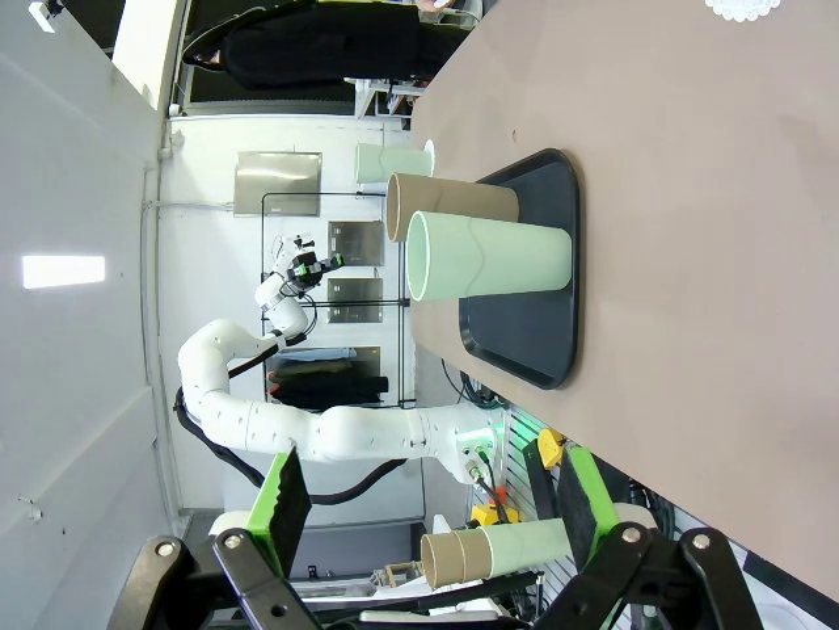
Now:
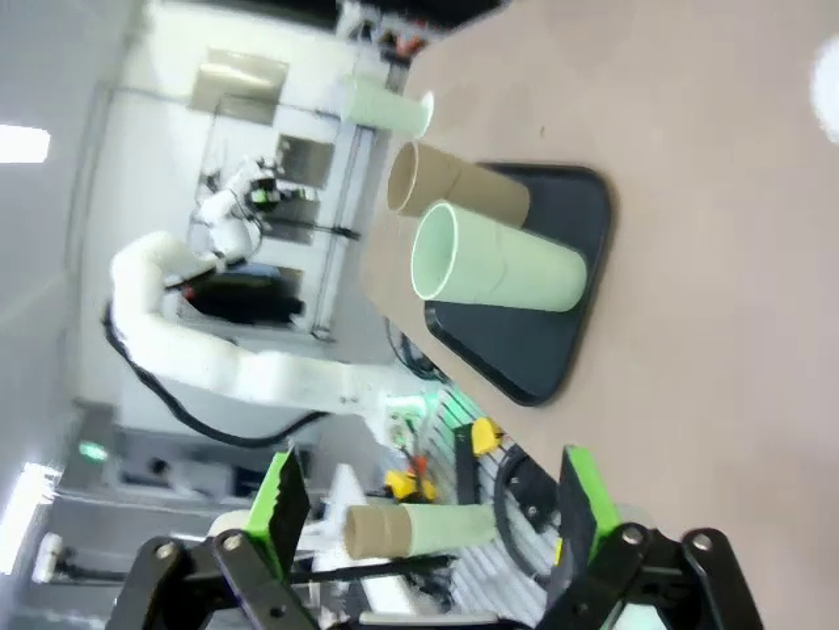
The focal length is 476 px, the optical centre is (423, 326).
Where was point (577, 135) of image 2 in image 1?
[540, 126]
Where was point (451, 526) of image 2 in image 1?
[531, 541]
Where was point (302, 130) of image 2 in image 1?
[349, 214]
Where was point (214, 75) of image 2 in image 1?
[251, 178]
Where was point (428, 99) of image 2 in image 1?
[428, 143]
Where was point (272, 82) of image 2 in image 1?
[308, 174]
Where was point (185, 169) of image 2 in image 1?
[246, 274]
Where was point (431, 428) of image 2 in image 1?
[506, 456]
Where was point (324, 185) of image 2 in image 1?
[382, 262]
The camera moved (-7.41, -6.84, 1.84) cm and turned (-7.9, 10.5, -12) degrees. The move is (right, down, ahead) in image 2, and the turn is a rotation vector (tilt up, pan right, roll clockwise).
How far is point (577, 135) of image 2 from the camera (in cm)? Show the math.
Same point in image 1: (540, 126)
Lens distortion: too large to triangulate
Depth by eye: about 48.5 cm
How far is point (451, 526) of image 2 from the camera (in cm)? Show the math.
Same point in image 1: (531, 541)
Lens distortion: too large to triangulate
Depth by eye: about 71.9 cm
